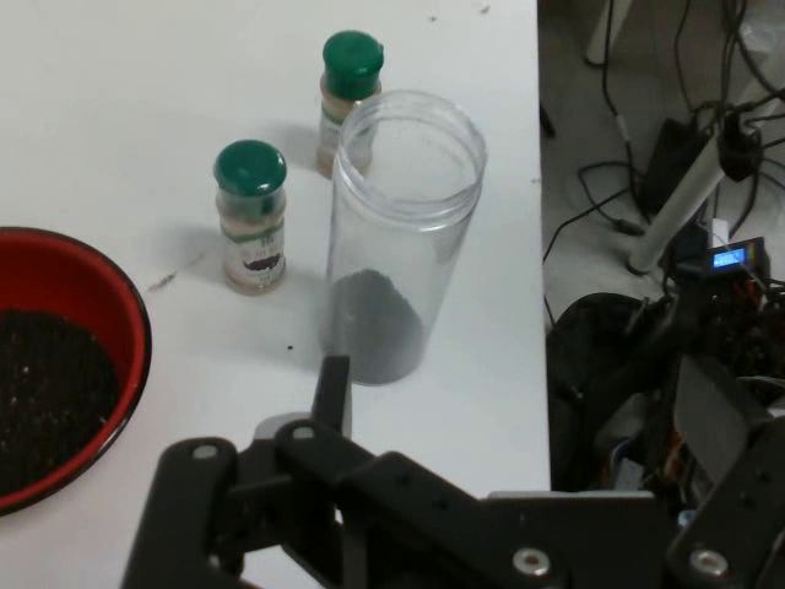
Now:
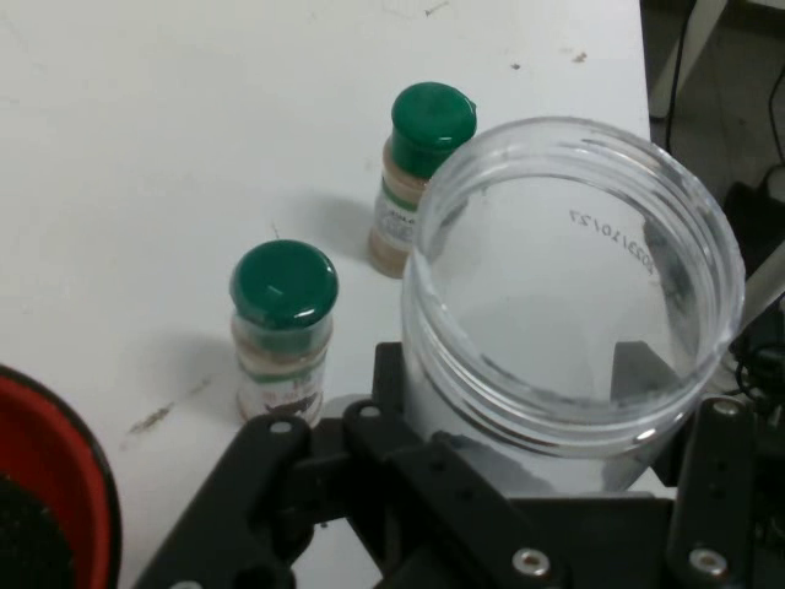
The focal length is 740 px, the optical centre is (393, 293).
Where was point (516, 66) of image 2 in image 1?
[433, 19]
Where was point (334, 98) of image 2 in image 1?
[288, 47]
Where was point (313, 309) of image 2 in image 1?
[270, 183]
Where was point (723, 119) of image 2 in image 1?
[657, 63]
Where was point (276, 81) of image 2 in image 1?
[241, 35]
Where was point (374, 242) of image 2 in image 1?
[320, 155]
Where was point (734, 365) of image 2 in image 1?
[661, 277]
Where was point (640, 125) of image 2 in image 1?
[531, 62]
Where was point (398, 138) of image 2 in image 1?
[328, 72]
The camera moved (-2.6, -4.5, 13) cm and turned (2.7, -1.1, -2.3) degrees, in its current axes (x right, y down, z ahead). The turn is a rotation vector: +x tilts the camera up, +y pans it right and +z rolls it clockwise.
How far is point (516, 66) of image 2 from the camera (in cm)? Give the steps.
Same point in image 1: (433, 19)
Lens distortion: small
With the camera's turn undone = (433, 19) rotated by (-2.7, 1.1, 2.3) degrees = (457, 60)
Parallax in x = 457 - 516 = -59 px
Pixels from centre = 457 - 393 = 64 px
Depth = (focal length · move right - pixels from centre · move ahead) / parallax = (740 · (-2.6) - 64 · 13) / (-59) = (-1924 - 832) / (-59) = -2756 / (-59) = 46.7 cm
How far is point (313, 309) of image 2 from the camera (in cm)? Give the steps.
Same point in image 1: (270, 183)
Lens distortion: small
With the camera's turn undone = (270, 183) rotated by (-2.7, 1.1, 2.3) degrees = (289, 214)
Parallax in y = 214 - 309 = -95 px
Pixels from centre = 214 - 293 = -79 px
Depth = (focal length · move down - pixels from centre · move ahead) / parallax = (740 · (-4.5) - (-79) · 13) / (-95) = (-3330 - (-1027)) / (-95) = -2303 / (-95) = 24.2 cm
